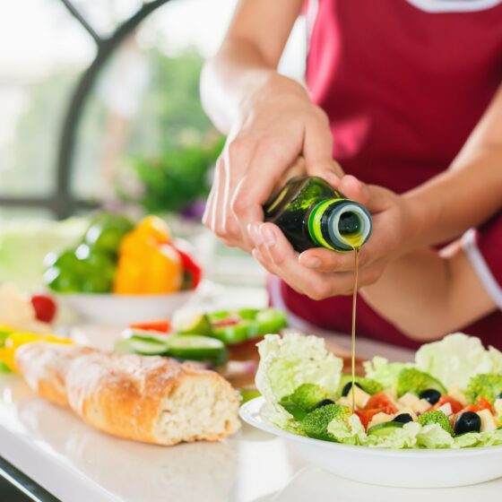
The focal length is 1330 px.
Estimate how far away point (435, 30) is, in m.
1.620
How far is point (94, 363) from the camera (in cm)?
129.6
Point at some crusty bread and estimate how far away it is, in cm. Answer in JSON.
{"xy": [133, 393], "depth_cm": 121.7}
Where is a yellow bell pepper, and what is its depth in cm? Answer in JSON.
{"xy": [148, 261], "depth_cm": 188.2}
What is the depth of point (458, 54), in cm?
160.6
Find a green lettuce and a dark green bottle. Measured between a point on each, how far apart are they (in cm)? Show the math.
Green lettuce: at (293, 370), depth ≈ 115.7 cm
Dark green bottle: at (318, 216), depth ≈ 110.4 cm
Gap across the image ≈ 13.4 cm
Depth gap = 115.7 − 110.4 = 5.3 cm
Distance = √(gap across the image² + depth gap²) = √(13.4² + 5.3²) = 14.4 cm
